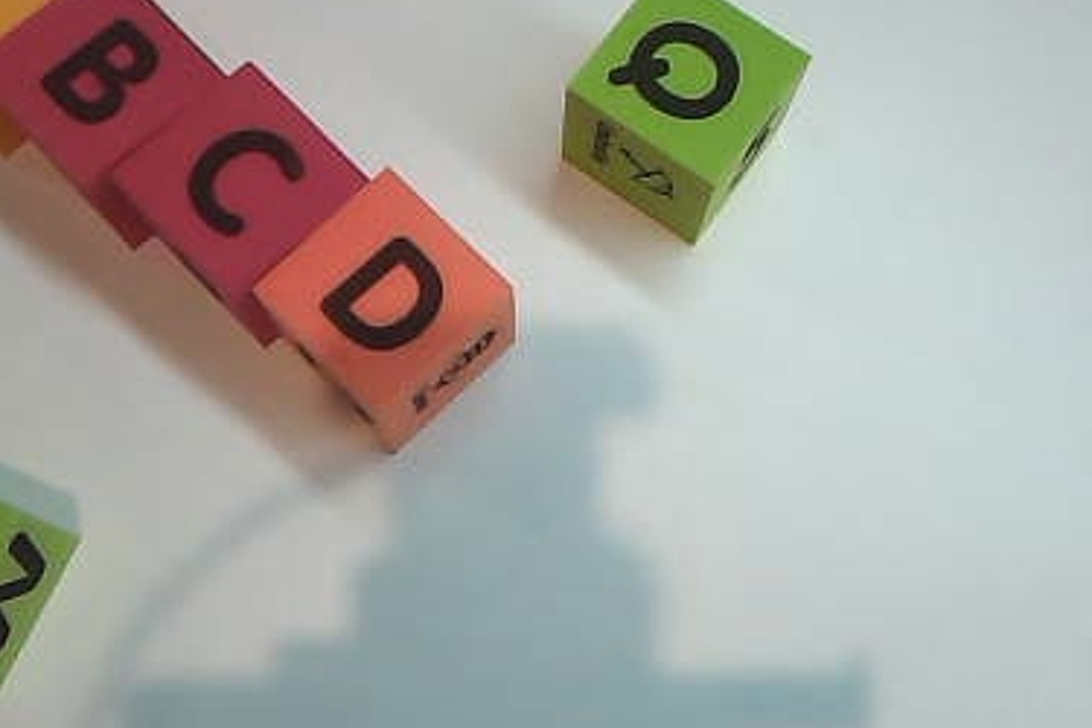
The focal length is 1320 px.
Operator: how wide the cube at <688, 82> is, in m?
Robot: Roughly 0.054 meters.
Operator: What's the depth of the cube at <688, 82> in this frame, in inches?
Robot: Close to 14.8 inches.
